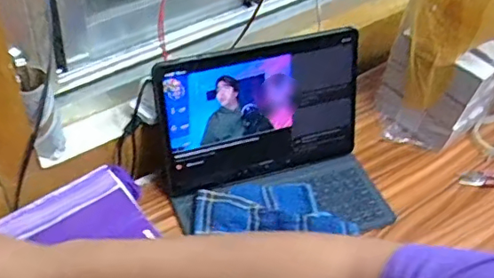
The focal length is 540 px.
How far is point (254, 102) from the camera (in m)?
0.667
